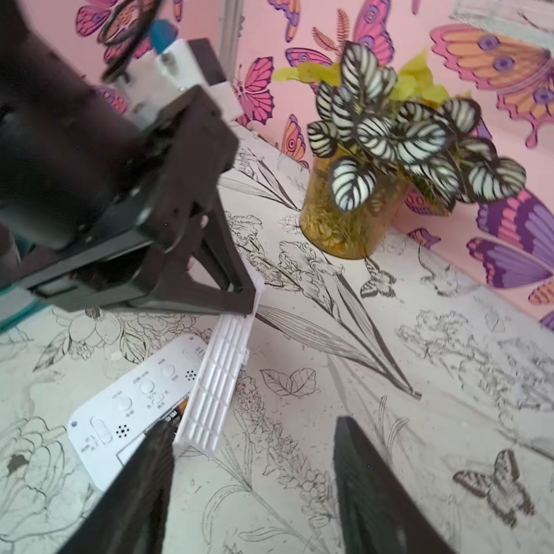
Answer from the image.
1. Are both of these false from the camera's view: 'the potted plant at (381, 158) is right of the gripper' and 'the gripper is left of the potted plant at (381, 158)'?
1: no
2: yes
1
2. Which side edge of the image, right or left, would the potted plant at (381, 158) reach if pushed sideways along the longest route out?
1: right
2: left
2
